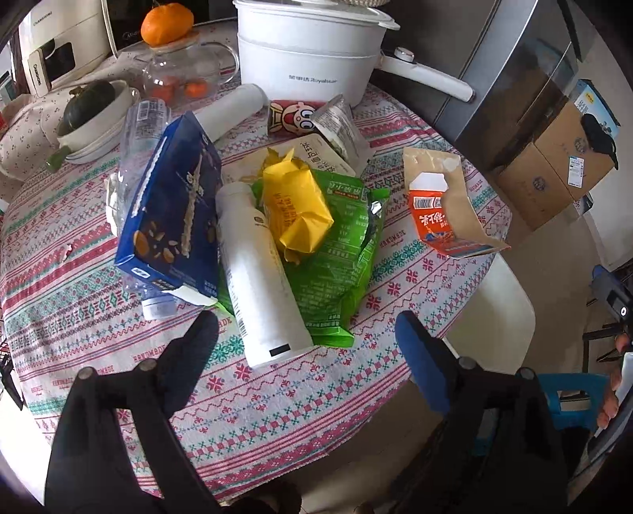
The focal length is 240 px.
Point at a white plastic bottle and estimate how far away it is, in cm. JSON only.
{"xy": [273, 331], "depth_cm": 15.6}
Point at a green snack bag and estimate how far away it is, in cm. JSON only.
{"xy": [330, 280], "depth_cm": 22.0}
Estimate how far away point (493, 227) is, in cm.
28.6
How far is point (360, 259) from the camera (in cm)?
22.0
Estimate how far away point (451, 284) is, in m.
0.253
